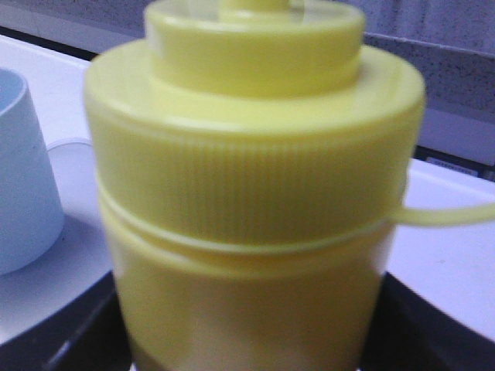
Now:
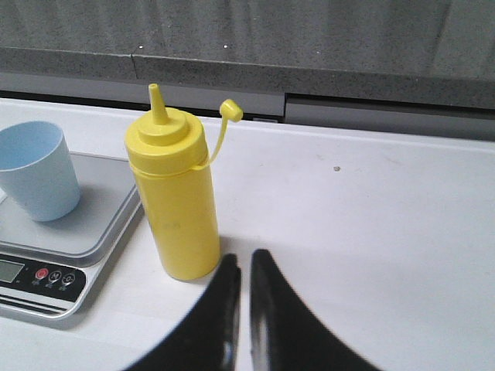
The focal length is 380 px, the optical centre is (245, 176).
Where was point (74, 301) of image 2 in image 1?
out of view
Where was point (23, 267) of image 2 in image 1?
out of view
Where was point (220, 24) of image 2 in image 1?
out of view
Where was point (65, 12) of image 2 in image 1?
out of view
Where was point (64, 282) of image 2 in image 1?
out of view
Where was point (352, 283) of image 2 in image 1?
out of view
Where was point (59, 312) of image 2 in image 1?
out of view
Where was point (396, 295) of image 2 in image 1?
out of view
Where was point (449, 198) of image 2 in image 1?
out of view
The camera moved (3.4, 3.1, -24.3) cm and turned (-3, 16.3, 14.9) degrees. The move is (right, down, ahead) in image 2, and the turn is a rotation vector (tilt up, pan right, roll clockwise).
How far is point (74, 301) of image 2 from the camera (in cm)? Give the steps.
Match in image 1: out of view, so can't triangulate
Depth by eye: about 34.7 cm
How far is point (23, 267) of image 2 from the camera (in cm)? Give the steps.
Match in image 1: out of view, so can't triangulate
Depth by eye: about 37.4 cm
